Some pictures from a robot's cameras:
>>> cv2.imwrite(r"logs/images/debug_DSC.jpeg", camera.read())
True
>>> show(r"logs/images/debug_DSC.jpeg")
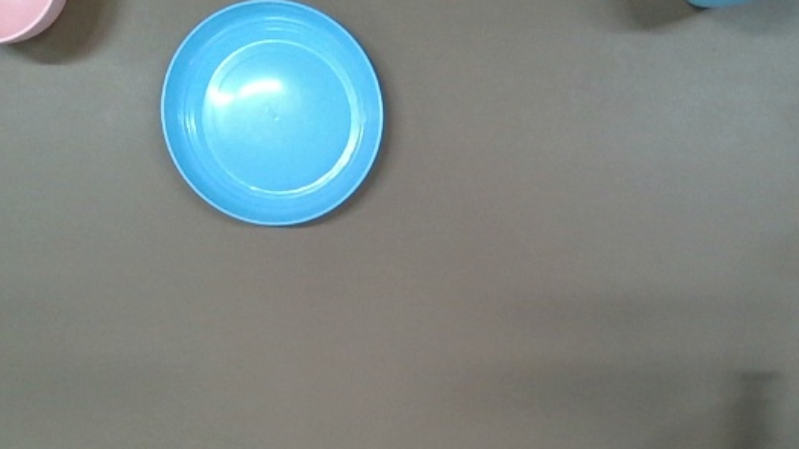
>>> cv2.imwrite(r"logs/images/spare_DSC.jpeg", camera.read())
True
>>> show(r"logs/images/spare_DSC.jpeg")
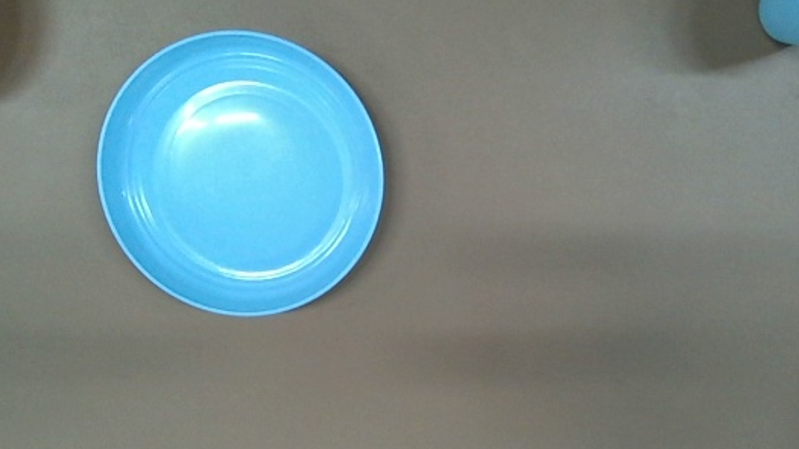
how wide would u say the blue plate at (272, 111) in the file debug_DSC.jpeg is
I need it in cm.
around 20.0 cm
